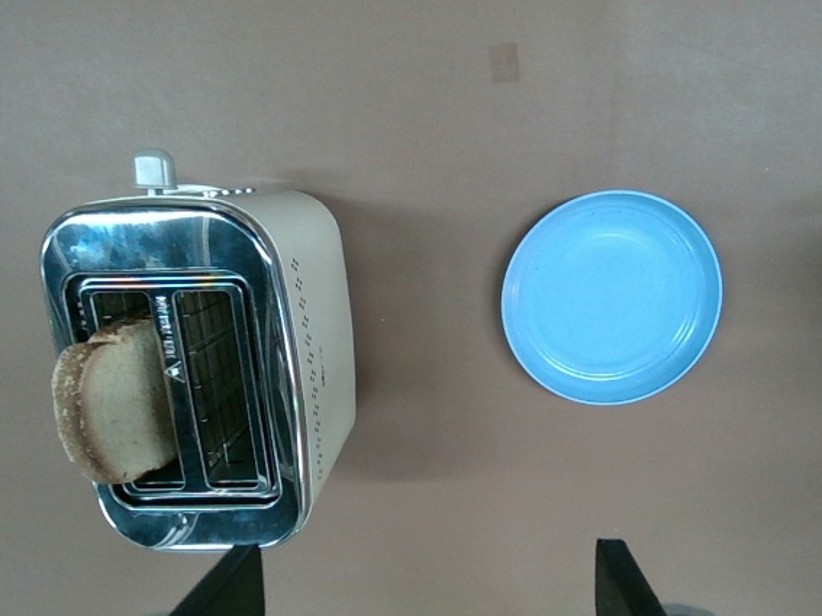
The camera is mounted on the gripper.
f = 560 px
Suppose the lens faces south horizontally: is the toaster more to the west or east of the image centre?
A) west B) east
B
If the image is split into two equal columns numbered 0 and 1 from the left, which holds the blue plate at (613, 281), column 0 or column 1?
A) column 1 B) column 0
A
